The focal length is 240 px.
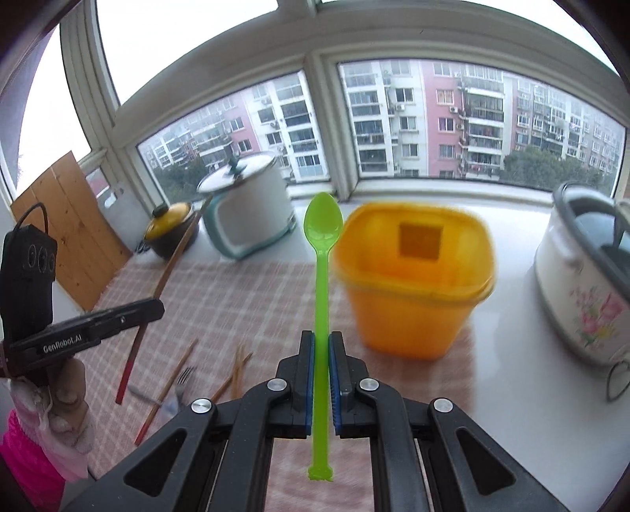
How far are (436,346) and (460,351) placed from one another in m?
0.058

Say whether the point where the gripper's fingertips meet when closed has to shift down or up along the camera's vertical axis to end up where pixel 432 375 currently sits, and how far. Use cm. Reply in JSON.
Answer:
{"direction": "down", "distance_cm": 8.0}

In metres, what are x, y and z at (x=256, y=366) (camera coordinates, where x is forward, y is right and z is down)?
(0.300, -0.081, 0.123)

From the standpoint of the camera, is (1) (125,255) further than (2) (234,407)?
Yes

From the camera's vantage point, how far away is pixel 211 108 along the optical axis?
1.543 ft

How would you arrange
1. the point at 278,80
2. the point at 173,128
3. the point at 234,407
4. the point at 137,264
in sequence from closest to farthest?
the point at 234,407 → the point at 278,80 → the point at 173,128 → the point at 137,264

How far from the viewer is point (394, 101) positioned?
15.24 inches

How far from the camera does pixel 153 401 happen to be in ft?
0.917

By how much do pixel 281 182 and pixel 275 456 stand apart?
44.7 cm

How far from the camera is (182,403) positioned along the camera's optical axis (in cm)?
27.0

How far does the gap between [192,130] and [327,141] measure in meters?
0.399

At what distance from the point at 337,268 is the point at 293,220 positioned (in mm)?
331

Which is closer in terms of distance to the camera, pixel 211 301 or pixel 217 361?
pixel 217 361

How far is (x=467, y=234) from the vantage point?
21.2 cm

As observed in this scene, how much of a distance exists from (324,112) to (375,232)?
0.308 meters

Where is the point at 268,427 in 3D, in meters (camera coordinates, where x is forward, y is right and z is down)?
(0.065, -0.015, 0.049)

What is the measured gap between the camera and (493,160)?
403mm

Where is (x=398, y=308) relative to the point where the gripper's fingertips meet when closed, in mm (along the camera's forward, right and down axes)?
(58, 64, -9)

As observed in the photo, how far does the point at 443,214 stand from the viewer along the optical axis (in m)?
0.221

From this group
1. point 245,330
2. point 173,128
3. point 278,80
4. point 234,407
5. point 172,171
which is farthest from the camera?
point 172,171

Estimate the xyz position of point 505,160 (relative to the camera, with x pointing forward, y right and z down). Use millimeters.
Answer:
(390, 438, -263)

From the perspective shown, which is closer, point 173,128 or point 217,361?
point 217,361

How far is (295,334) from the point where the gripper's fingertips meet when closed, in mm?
201

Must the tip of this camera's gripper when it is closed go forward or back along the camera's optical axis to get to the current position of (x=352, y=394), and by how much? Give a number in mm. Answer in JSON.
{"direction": "back", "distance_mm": 54}

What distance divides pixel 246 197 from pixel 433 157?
411 millimetres

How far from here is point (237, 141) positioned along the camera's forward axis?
0.542 meters

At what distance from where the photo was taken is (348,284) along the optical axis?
18.9 centimetres
